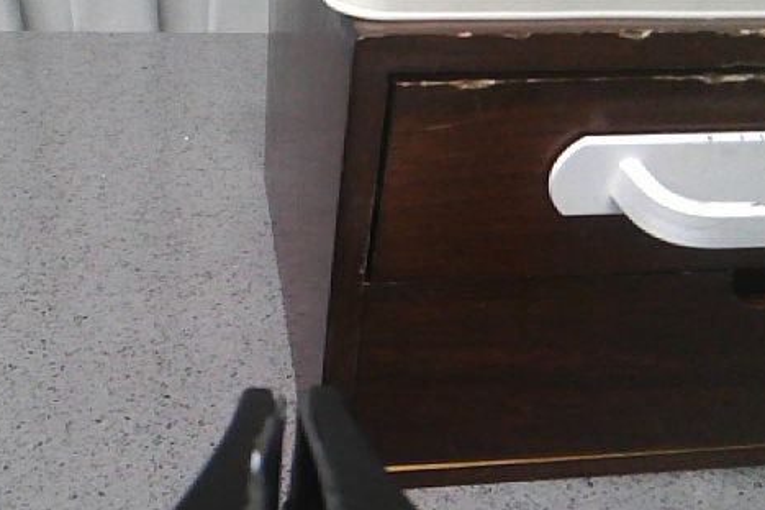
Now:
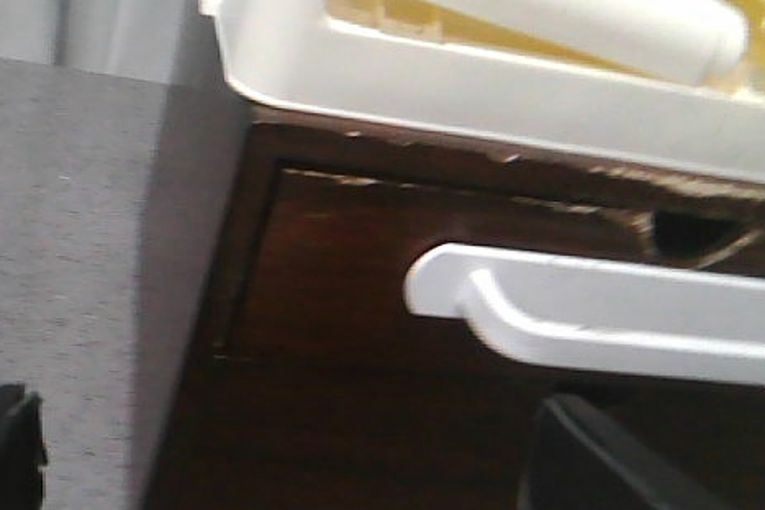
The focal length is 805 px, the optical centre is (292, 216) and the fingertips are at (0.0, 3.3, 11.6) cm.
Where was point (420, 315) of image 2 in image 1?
[571, 216]
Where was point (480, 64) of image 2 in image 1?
out of view
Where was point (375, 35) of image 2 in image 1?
out of view
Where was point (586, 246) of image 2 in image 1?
[747, 118]
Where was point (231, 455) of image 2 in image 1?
[395, 380]
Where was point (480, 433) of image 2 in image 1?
[655, 332]
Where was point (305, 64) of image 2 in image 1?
out of view
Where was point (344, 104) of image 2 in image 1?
[451, 4]
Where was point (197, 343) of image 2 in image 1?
[340, 274]
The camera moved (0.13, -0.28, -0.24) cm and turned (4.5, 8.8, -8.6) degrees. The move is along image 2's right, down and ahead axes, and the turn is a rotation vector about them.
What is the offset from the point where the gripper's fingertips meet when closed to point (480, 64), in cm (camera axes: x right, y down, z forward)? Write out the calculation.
Same point in image 1: out of view, so can't triangulate
Depth by eye ≈ 25.2 cm
Right of the camera = (x − centre x) × depth / focal length = (480 − 292) × 25.2 / 805 = 5.9 cm
Down from the camera = (y − centre y) × depth / focal length = (64 − 216) × 25.2 / 805 = -4.8 cm
Offset = (right, down, depth) − fingertips = (5.9, -4.8, 25.2) − (0.0, 3.3, 11.6) = (5.9, -8.1, 13.6) cm
Between the fingers? no
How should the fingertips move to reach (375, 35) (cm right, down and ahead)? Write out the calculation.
Same point in image 1: out of view, so can't triangulate
Depth by eye ≈ 24.1 cm
Right of the camera = (x − centre x) × depth / focal length = (375 − 292) × 24.1 / 805 = 2.5 cm
Down from the camera = (y − centre y) × depth / focal length = (35 − 216) × 24.1 / 805 = -5.4 cm
Offset = (right, down, depth) − fingertips = (2.5, -5.4, 24.1) − (0.0, 3.3, 11.6) = (2.5, -8.7, 12.5) cm
Between the fingers? no
